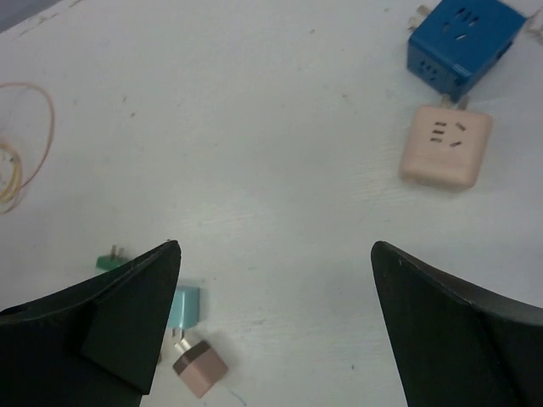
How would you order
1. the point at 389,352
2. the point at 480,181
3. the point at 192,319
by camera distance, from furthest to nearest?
the point at 192,319 → the point at 389,352 → the point at 480,181

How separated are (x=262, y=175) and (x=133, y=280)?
0.271m

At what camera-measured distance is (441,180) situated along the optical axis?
0.850ft

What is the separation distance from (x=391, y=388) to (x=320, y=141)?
0.252 metres

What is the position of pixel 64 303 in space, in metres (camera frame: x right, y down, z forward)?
(-0.051, 0.023, 0.080)

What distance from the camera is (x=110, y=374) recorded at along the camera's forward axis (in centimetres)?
8.9

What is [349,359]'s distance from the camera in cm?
32.8

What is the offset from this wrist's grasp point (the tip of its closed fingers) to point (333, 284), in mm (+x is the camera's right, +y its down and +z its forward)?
(57, 58, 186)

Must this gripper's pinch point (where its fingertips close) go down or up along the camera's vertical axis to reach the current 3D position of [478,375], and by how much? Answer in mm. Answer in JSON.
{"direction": "down", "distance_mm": 17}

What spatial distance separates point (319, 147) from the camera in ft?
1.135

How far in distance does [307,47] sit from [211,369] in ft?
1.175

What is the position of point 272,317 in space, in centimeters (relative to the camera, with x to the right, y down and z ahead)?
(-0.6, 11.6, 35.6)

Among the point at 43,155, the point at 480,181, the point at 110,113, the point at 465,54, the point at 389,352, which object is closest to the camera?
the point at 465,54

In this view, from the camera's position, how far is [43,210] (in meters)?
0.479

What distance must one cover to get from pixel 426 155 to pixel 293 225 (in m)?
0.149

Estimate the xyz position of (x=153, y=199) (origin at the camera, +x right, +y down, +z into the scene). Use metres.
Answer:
(-0.154, -0.011, 0.413)

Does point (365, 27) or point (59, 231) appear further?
point (59, 231)

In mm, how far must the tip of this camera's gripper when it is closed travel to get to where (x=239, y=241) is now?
227

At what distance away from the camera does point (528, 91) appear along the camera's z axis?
0.286 m

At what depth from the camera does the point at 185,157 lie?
400 mm

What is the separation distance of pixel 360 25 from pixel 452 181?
0.192 m

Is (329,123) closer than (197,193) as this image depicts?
Yes

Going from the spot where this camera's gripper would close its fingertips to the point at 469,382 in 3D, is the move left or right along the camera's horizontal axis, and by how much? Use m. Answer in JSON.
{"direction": "right", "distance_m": 0.044}

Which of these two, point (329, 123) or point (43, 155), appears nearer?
point (329, 123)

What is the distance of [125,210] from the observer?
42.8cm

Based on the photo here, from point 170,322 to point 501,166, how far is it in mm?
363

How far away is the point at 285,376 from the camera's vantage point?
0.349 m
